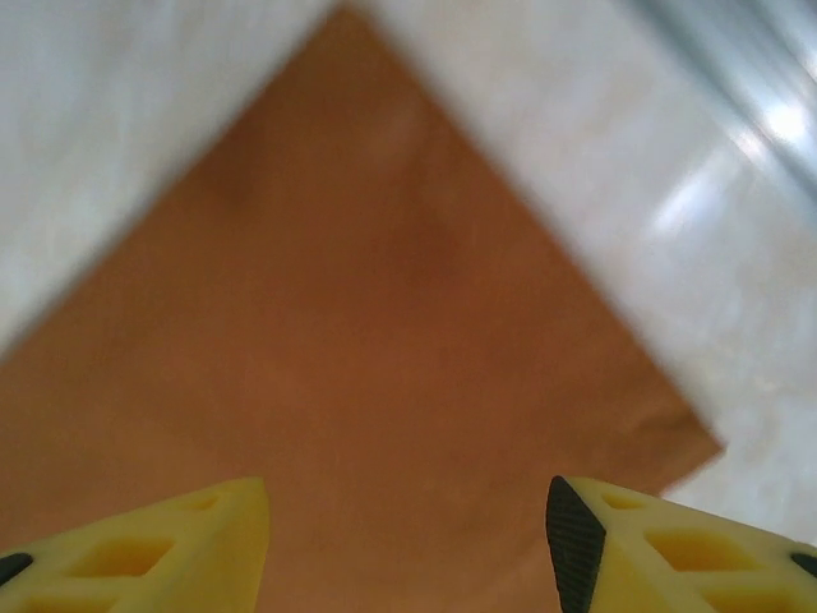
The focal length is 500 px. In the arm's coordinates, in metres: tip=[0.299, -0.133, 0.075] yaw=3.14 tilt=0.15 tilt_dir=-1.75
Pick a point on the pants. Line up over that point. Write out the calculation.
Pants: at (358, 332)
Going straight down, the gripper lands at: (404, 361)
Offset right in the image ~ -0.014 m
Offset up in the image ~ 0.010 m
Image right, in the arm's axes = (cos(yaw), sin(yaw)) = (cos(3.14), sin(3.14)) = (-1.000, 0.002)
Image up, in the arm's axes = (-sin(yaw), cos(yaw)) = (-0.002, -1.000)
Move = offset right * image right + offset up * image up = -0.014 * (-1.000, 0.002) + 0.010 * (-0.002, -1.000) = (0.014, -0.010) m
New position = tip + move = (0.299, -0.133) + (0.014, -0.010) = (0.313, -0.143) m
Length of the move = sqrt(0.014**2 + (-0.010)**2) = 0.017 m
Lined up already (within 0.02 m)? 0.017 < 0.02, so yes
